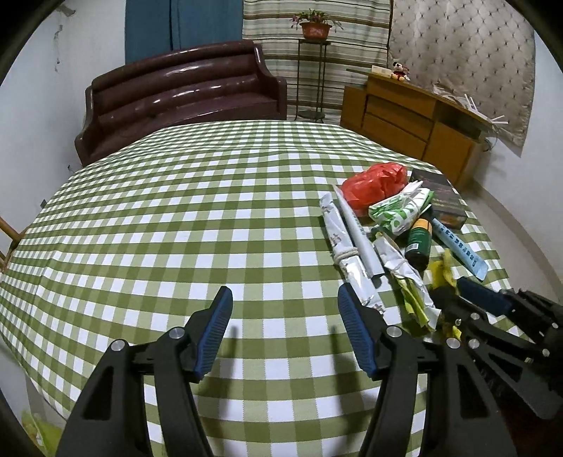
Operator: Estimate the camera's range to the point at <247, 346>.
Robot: ~11.6 centimeters
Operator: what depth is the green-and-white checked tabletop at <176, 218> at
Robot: ~19.2 centimeters
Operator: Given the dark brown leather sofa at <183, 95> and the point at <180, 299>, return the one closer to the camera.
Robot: The point at <180, 299>
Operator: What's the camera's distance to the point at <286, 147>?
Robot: ~30.4 centimeters
